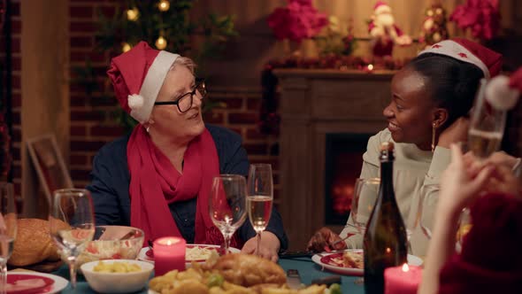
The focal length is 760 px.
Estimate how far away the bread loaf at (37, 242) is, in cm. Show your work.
Edges: (10, 256), (59, 256)
Real size ≈ 11.3 cm
Size in the image = 59 − 10 = 49 px
Depth = focal length × real size / size in the image = 760 × 11.3 / 49 = 175.3 cm
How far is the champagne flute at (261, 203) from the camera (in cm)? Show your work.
Edges: (260, 163), (260, 254)
Real size ≈ 20.7 cm
Size in the image = 254 − 163 = 91 px
Depth = focal length × real size / size in the image = 760 × 20.7 / 91 = 172.9 cm
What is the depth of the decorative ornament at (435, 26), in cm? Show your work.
Edges: (435, 0), (434, 43)
Real size ≈ 24.9 cm
Size in the image = √((435 − 434)² + (43 − 0)²) = 43 px
Depth = focal length × real size / size in the image = 760 × 24.9 / 43 = 440.1 cm
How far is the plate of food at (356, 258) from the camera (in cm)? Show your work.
Edges: (311, 260), (423, 260)
Real size ≈ 25.7 cm
Size in the image = 423 − 311 = 112 px
Depth = focal length × real size / size in the image = 760 × 25.7 / 112 = 174.4 cm
